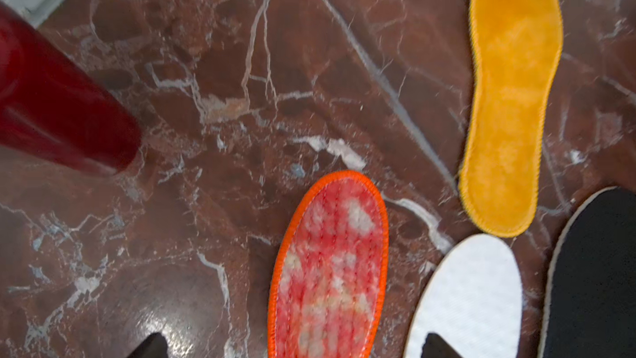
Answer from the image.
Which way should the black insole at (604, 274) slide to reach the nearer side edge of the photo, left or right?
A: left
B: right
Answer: B
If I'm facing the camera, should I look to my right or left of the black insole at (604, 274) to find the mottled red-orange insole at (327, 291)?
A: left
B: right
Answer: B
